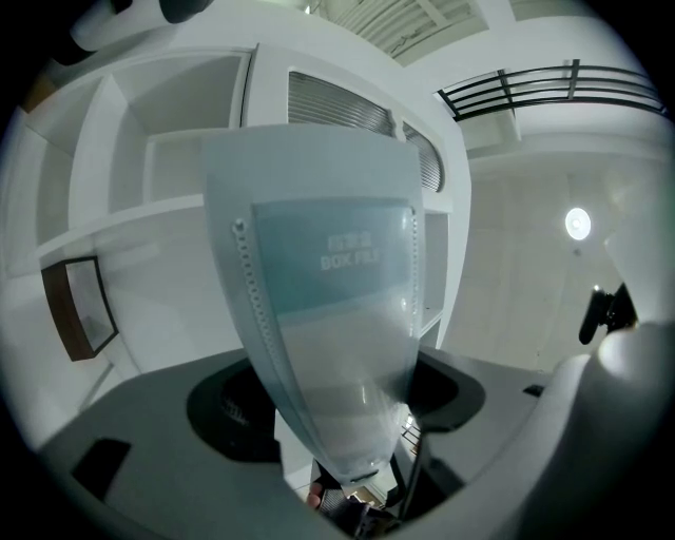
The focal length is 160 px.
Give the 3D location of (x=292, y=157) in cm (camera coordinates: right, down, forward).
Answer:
(-1.6, -3.8, 4.7)

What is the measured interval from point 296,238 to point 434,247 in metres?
0.653

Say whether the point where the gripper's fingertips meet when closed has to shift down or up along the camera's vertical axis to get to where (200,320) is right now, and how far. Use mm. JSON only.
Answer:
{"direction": "down", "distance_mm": 81}

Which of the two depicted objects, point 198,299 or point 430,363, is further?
point 198,299

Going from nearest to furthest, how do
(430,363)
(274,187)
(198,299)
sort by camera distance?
1. (274,187)
2. (430,363)
3. (198,299)

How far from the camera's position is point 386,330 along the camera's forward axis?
7.0 centimetres

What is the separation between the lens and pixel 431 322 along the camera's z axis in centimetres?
54.1

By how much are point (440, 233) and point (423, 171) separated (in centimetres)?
26.8

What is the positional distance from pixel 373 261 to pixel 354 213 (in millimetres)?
20

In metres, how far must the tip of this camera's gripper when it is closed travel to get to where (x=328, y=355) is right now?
0.050

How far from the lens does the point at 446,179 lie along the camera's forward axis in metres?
0.446

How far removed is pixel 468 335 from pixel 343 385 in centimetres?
401.1

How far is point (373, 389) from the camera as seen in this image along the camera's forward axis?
0.244ft

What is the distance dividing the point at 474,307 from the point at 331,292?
12.476 ft

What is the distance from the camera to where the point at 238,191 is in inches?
1.74

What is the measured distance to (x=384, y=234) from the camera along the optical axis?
6.4 cm

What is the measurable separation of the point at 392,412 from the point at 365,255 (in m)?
0.108

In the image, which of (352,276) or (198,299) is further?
(198,299)

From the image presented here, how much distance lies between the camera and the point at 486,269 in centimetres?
230.9

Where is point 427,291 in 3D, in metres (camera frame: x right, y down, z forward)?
(0.381, 0.099, 0.620)

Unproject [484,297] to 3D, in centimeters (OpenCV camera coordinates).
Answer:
(281.9, 56.9, 239.7)

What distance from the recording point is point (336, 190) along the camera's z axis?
2.14 inches

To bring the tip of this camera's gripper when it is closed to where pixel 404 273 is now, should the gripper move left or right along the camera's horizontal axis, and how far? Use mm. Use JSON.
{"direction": "right", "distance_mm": 22}

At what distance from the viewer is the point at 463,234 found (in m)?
1.443

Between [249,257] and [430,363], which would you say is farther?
[430,363]

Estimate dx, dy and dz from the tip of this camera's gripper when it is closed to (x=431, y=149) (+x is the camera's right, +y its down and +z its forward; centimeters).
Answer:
(29.0, -43.2, 28.2)

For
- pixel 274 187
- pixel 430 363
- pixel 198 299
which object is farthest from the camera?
pixel 198 299
